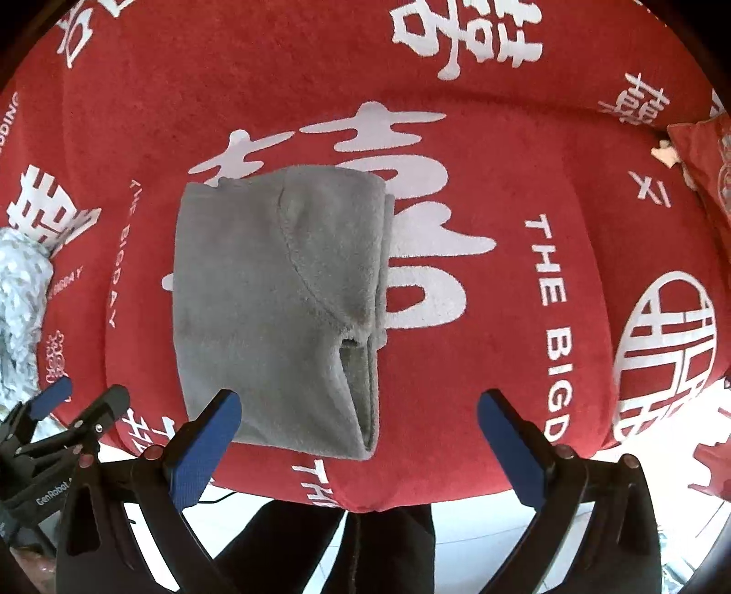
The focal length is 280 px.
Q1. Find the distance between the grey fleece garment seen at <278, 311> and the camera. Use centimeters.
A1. 22.9cm

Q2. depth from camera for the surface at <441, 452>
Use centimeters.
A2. 24.5cm

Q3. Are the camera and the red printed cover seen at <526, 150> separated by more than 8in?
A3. Yes

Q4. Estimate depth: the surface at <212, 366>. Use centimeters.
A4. 23.7cm

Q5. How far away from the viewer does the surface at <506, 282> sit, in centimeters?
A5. 24.7cm

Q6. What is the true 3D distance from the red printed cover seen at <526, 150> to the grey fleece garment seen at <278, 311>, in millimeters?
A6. 356mm

